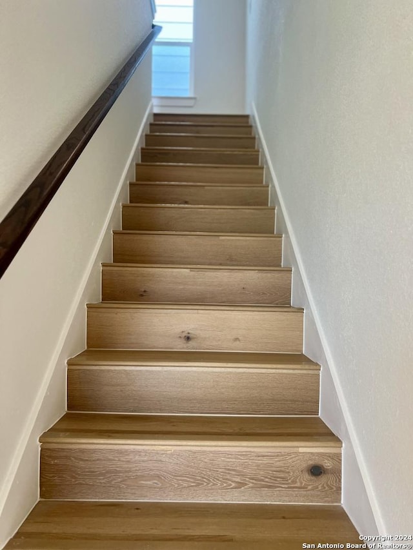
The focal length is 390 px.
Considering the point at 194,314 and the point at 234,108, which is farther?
the point at 234,108

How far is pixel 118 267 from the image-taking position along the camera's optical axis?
176cm

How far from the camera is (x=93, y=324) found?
1540 mm

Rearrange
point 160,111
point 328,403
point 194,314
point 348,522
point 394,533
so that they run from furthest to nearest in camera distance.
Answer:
point 160,111, point 194,314, point 328,403, point 348,522, point 394,533

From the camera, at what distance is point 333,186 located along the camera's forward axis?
4.10 feet

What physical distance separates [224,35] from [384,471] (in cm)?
465

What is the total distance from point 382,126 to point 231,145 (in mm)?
2246

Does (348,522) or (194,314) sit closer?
(348,522)

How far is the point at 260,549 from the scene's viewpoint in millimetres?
926

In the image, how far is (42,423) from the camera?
1.15 metres

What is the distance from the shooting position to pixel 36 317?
3.68 ft

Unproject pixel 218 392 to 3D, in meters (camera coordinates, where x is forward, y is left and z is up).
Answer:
(1.34, -0.04, -0.40)

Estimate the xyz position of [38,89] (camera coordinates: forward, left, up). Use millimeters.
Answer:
(1063, 460, 507)

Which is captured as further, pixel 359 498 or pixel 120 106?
pixel 120 106

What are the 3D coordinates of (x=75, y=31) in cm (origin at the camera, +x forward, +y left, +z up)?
(133, 45, 83)

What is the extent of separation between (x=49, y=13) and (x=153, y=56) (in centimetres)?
372

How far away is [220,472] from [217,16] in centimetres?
472

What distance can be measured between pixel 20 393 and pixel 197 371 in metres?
0.56

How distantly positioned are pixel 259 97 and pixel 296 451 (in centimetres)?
268

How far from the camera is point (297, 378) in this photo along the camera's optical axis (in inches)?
53.0

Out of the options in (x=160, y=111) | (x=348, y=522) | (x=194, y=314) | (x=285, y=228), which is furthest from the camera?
(x=160, y=111)

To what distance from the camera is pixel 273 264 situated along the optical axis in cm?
198

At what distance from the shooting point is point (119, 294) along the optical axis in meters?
1.76
